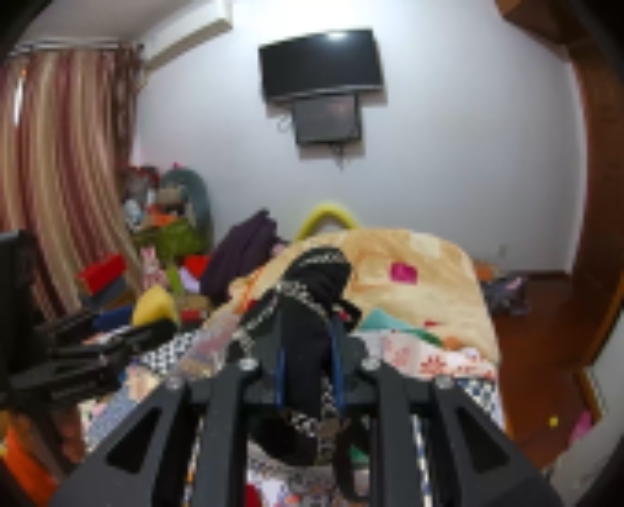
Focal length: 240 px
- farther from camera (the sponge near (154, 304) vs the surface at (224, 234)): surface at (224, 234)
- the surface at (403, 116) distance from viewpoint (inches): 46
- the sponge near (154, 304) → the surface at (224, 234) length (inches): 70
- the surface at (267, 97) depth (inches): 49
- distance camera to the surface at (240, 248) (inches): 36
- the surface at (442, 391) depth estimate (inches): 2
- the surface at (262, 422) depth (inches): 4
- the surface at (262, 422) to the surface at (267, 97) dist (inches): 63
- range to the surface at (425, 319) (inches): 20
